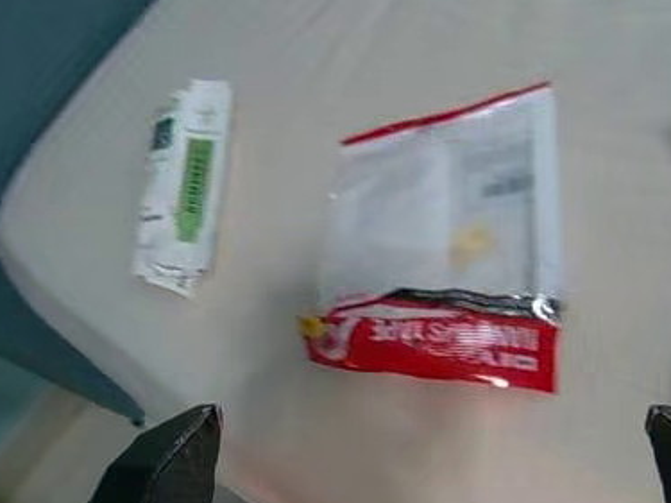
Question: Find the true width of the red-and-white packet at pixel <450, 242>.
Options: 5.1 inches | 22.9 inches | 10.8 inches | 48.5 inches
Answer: 5.1 inches

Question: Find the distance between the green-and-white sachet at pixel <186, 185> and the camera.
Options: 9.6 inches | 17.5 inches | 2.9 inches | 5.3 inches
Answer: 17.5 inches

